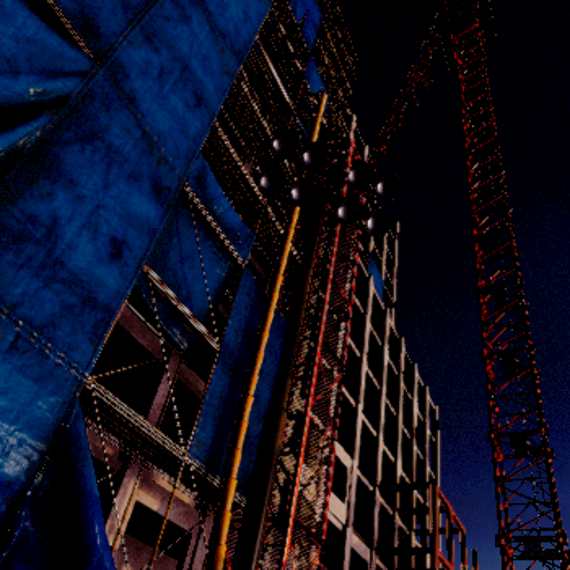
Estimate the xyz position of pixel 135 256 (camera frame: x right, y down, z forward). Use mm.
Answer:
(-4089, -715, 15176)

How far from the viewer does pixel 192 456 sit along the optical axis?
15.2 meters

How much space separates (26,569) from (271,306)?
1221 centimetres

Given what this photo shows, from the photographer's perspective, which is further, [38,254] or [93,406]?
[93,406]

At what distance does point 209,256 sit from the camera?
19191 mm

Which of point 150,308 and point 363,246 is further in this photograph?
point 363,246

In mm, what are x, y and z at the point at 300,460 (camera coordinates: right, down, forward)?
(606, 6419, 18460)

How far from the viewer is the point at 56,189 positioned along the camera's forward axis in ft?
43.7

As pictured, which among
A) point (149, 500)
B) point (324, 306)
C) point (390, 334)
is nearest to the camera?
point (149, 500)

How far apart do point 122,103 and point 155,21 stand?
4.32 meters

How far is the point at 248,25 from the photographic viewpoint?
2575 centimetres

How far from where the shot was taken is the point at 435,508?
29862mm

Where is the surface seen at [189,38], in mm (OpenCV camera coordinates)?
(-3380, -8959, 20626)

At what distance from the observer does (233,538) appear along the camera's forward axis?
62.0ft

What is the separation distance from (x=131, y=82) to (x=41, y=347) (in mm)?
9021

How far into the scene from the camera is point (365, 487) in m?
32.1

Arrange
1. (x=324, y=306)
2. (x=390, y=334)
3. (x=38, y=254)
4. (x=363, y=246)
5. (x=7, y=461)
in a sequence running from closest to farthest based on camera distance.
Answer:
(x=7, y=461) → (x=38, y=254) → (x=324, y=306) → (x=390, y=334) → (x=363, y=246)

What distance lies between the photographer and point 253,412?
18530 mm

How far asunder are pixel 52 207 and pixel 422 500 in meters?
39.3

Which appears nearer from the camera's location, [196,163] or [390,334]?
[196,163]

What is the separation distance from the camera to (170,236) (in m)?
17.5

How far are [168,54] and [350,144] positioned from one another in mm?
16273

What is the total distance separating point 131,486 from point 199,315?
19.1 ft
